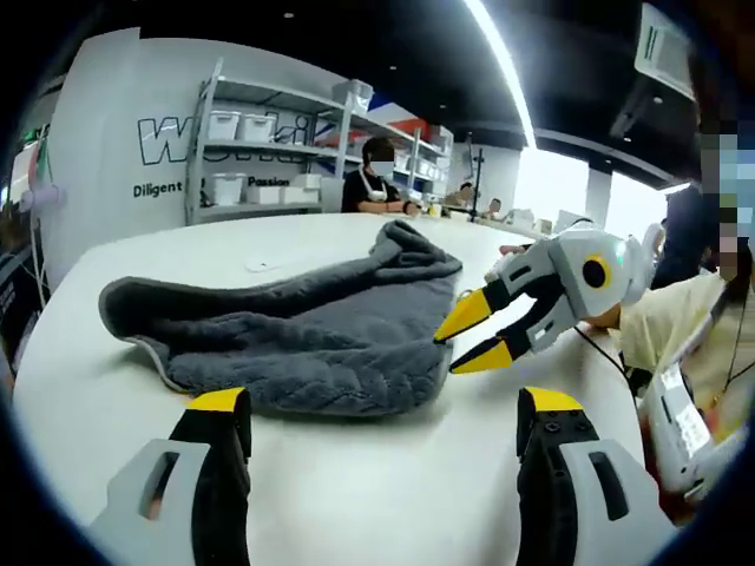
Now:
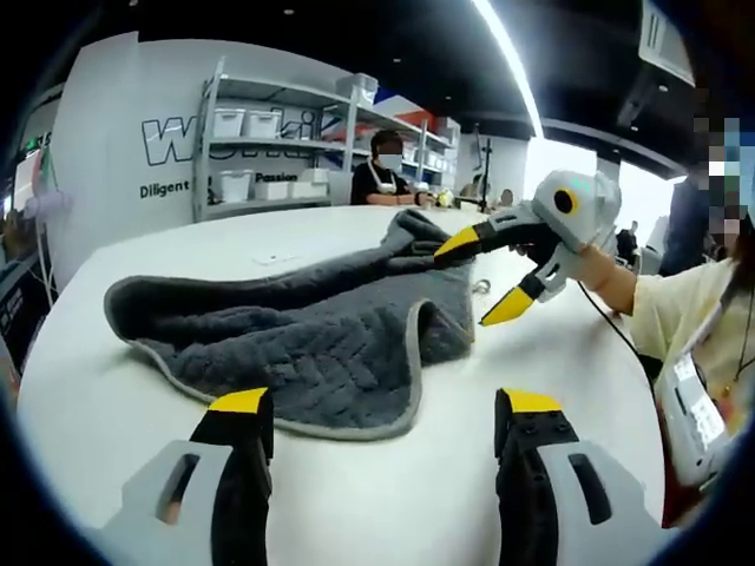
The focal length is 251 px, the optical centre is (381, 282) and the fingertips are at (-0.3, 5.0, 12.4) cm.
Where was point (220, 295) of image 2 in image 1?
[213, 302]
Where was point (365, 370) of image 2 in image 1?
[353, 378]
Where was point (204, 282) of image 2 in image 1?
[197, 288]
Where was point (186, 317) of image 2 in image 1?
[181, 322]
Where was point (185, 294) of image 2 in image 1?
[178, 299]
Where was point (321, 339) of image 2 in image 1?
[311, 346]
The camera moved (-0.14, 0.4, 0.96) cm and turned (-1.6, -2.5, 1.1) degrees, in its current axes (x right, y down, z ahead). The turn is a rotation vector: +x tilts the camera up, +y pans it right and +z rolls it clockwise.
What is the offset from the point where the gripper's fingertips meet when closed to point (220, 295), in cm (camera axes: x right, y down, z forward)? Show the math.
In image 1: (213, 302)
Lens distortion: too large to triangulate
Depth ~ 18.7 cm
Right of the camera ~ -14.2 cm
Down from the camera ~ 1.1 cm
Offset = (right, down, depth) - fingertips = (-14.2, 1.1, 18.7) - (-0.3, 5.0, 12.4) = (-13.9, -3.9, 6.3) cm
Between the fingers? no
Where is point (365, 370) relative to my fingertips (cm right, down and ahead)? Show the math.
In image 1: (353, 378)
Lens distortion: small
Corrected for the turn = (353, 378) rotated by (1.6, 2.5, -1.1) degrees = (366, 370)
Shift in x = 366 - 365 = 1 px, too small to triangulate
Depth ~ 17.2 cm
Right of the camera ~ -1.2 cm
Down from the camera ~ 6.3 cm
Offset = (right, down, depth) - fingertips = (-1.2, 6.3, 17.2) - (-0.3, 5.0, 12.4) = (-0.9, 1.3, 4.8) cm
Between the fingers? no
